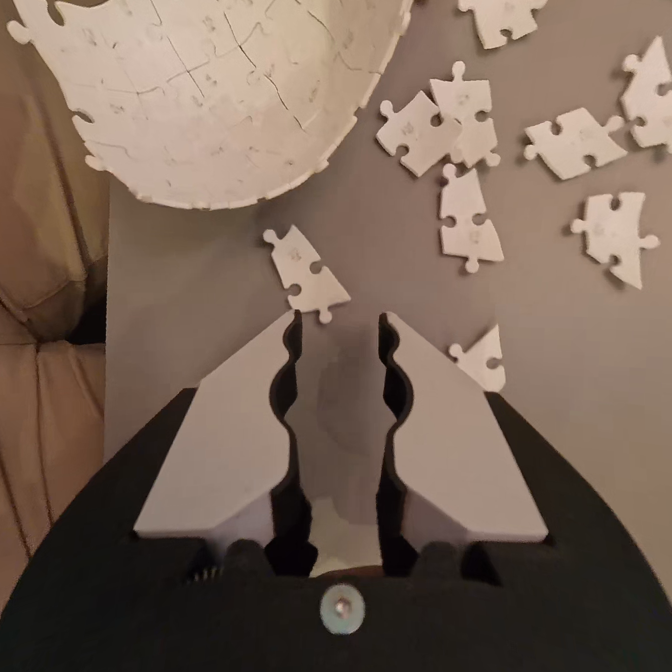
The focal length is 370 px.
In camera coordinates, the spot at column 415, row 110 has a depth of 17 cm.
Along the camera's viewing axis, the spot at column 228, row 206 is 13 cm out.
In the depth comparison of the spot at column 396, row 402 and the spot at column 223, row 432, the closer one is the spot at column 223, row 432.
